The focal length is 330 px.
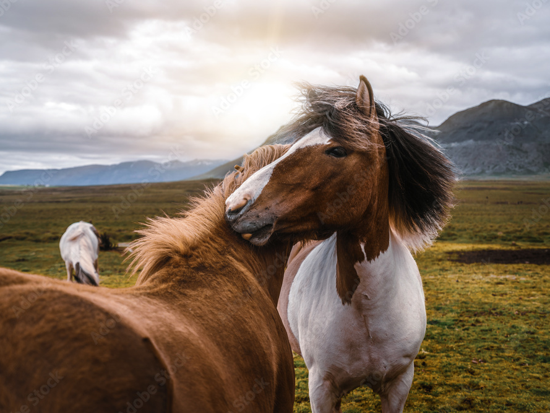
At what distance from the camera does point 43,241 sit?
24261mm

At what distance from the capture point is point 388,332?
2.72 metres

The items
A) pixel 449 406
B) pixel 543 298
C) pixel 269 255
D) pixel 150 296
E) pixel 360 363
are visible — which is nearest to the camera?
pixel 150 296

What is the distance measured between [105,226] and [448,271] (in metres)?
29.2

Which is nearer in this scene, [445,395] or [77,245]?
[445,395]

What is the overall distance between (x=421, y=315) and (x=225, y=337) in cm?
219

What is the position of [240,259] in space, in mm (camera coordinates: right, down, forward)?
(-211, 326, 2061)

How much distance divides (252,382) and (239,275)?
55cm

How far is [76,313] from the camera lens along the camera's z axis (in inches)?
43.3

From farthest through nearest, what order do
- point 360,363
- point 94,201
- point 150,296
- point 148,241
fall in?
point 94,201 → point 360,363 → point 148,241 → point 150,296

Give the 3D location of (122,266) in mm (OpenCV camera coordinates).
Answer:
(-7399, 2920, 16510)

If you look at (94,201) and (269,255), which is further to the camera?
(94,201)

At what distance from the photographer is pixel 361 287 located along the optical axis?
2.62m

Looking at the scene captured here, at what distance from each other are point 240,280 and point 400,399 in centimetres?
216

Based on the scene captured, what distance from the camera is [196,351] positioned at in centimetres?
136

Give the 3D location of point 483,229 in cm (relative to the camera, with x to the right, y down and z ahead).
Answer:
(1569, 172, 2478)

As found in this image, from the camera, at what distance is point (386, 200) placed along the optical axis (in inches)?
102

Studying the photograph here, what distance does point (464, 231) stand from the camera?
24.3 m

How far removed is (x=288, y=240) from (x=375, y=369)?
141 cm

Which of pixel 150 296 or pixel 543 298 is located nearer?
pixel 150 296

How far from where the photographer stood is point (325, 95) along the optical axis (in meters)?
2.52

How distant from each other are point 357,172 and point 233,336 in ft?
4.33

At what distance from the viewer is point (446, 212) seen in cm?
294
